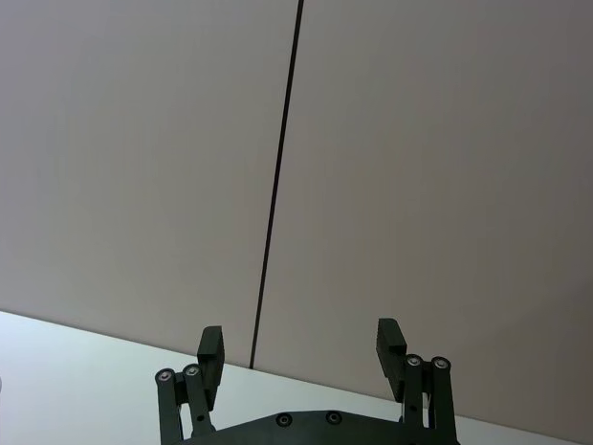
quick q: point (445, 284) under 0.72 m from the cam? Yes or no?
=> Yes
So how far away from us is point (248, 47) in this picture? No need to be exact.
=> 0.32 m
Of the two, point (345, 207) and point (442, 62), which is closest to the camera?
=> Point (442, 62)
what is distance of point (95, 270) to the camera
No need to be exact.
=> 0.42 m
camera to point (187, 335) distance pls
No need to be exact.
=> 0.44 m
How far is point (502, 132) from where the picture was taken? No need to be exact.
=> 0.31 m
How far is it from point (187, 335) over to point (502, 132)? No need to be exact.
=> 0.38 m
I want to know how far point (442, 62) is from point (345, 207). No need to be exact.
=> 0.14 m
